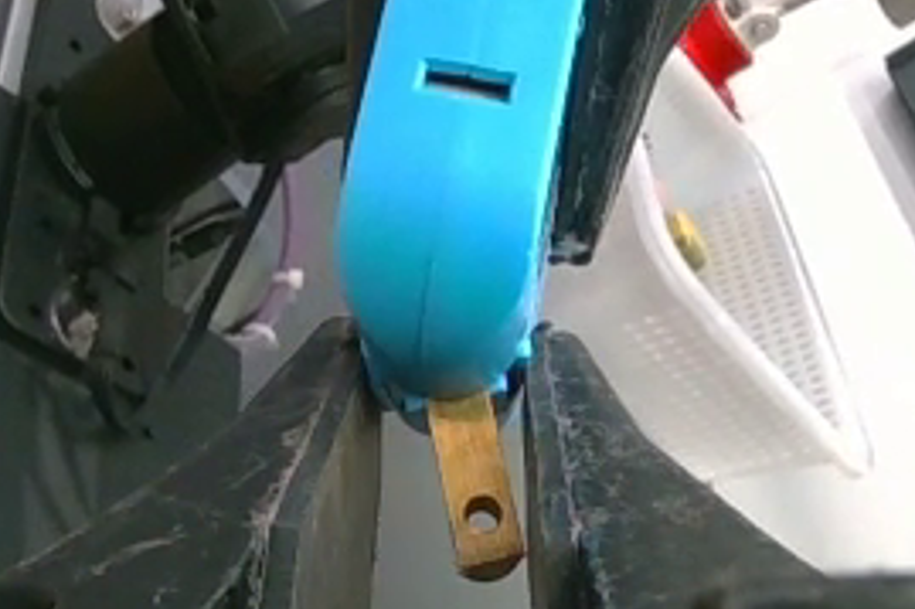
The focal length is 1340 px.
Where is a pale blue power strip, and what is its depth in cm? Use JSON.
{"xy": [471, 69], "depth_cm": 10.8}
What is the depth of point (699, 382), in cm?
77.2
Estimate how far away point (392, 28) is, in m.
0.109
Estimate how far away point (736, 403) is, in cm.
78.0
